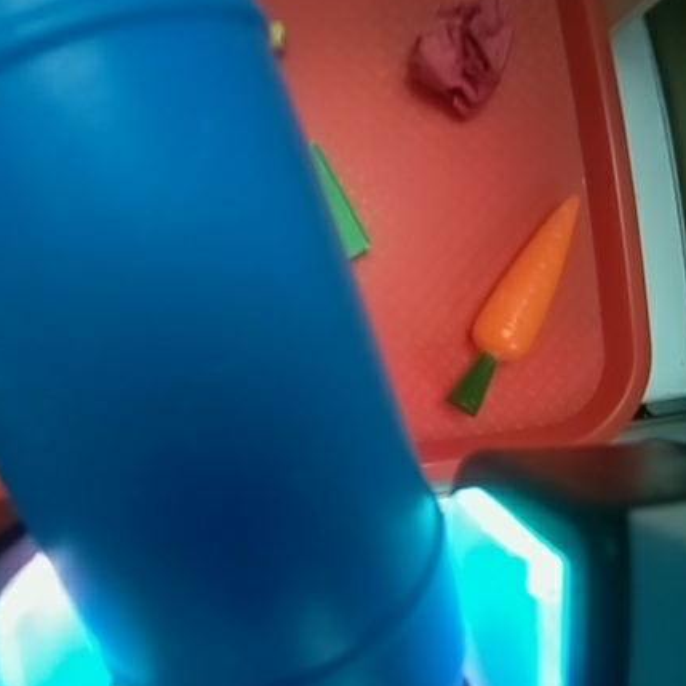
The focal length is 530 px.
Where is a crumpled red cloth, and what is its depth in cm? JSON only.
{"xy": [462, 51], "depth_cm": 25.0}
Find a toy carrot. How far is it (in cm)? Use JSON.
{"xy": [520, 304], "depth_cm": 26.6}
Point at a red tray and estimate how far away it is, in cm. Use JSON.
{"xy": [594, 274], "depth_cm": 28.4}
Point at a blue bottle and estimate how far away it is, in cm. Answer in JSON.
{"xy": [131, 354], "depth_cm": 5.0}
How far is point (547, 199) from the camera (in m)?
0.28
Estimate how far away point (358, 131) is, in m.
0.28
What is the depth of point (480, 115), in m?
0.28
